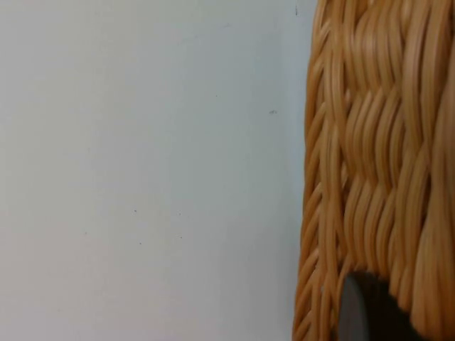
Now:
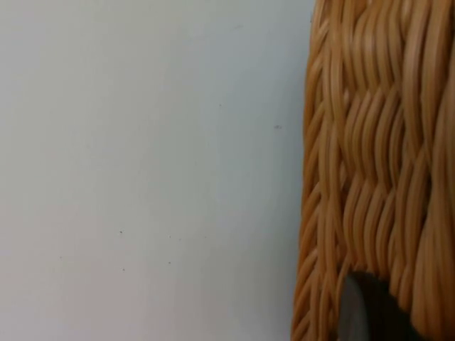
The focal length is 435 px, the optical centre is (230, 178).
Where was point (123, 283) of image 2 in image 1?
[142, 254]
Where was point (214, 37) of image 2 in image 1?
[206, 35]
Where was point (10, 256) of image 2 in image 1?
[44, 232]
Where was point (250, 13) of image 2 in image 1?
[238, 10]
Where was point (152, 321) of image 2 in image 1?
[170, 288]
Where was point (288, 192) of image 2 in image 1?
[290, 170]
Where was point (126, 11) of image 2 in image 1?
[125, 20]
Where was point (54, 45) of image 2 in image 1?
[67, 54]
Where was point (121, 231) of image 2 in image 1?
[136, 210]
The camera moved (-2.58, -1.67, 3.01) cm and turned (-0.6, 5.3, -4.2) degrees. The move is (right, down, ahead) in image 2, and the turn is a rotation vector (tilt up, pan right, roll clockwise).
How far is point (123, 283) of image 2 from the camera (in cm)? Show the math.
Same point in image 1: (142, 254)
Lens distortion: small
Corrected for the turn = (142, 254) rotated by (0.6, -5.3, 4.2) degrees = (94, 243)
Shift in y = 243 - 283 = -40 px
Pixels from centre = 243 - 178 = 65 px
Depth = (focal length · move down - pixels from centre · move ahead) / shift = (435 · (-1.67) - 65 · 3.01) / (-40) = (-726.45 - 195.65) / (-40) = -922.1 / (-40) = 23.1 cm
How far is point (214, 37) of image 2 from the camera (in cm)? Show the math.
Same point in image 1: (206, 35)
Lens distortion: small
Corrected for the turn = (206, 35) rotated by (0.6, -5.3, 4.2) degrees = (176, 26)
Shift in x = 176 - 214 = -38 px
Pixels from centre = 176 - 230 = -54 px
Depth = (focal length · move right - pixels from centre · move ahead) / shift = (435 · (-2.58) - (-54) · 3.01) / (-38) = (-1122.3 - (-162.54)) / (-38) = -959.76 / (-38) = 25.3 cm
